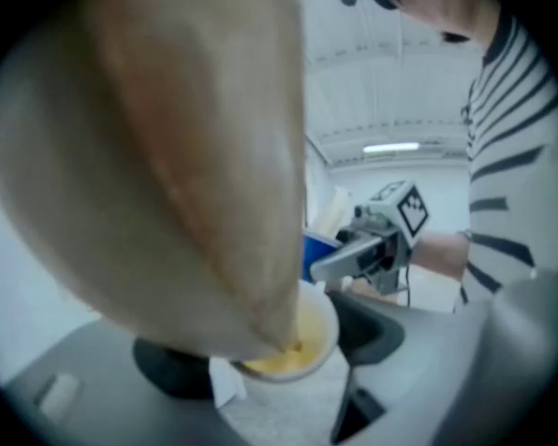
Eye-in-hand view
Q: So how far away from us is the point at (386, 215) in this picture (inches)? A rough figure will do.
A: Its depth is about 6 in.
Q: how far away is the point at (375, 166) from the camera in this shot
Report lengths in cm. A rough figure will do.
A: 320 cm, roughly.
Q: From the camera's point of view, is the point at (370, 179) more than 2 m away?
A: yep
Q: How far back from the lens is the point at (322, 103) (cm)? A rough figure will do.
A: Its depth is about 176 cm.
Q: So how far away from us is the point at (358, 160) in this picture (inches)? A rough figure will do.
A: Estimated at 137 in.
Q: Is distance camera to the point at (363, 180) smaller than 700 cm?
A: yep
